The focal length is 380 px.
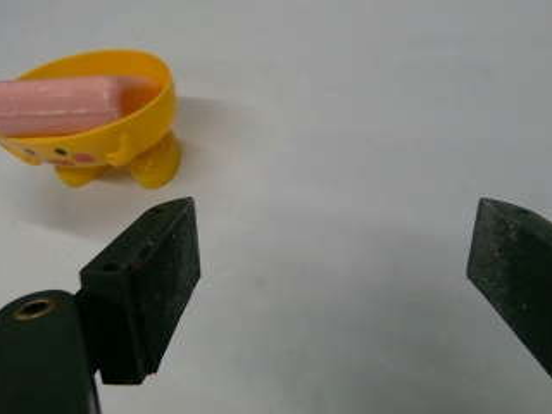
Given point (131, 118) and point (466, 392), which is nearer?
point (466, 392)

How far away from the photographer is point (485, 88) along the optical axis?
0.699 ft

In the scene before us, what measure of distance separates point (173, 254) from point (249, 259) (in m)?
0.107

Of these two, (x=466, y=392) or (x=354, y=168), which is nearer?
(x=466, y=392)

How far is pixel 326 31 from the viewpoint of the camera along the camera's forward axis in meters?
0.285

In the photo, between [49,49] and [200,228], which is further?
[49,49]

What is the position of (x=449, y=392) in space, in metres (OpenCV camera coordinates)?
(0.066, 0.070, 0.137)

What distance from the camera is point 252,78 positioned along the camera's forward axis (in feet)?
0.904

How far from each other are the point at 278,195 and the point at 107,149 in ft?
0.303

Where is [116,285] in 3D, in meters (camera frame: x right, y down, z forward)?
(-0.028, 0.014, 0.067)

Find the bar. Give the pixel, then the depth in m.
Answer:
(59, 104), 0.193 m

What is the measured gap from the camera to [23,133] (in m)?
0.203

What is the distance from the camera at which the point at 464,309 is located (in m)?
0.151

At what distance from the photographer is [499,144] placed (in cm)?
18.9

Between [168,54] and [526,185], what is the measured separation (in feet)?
0.946

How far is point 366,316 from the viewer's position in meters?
0.160

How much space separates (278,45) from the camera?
290mm
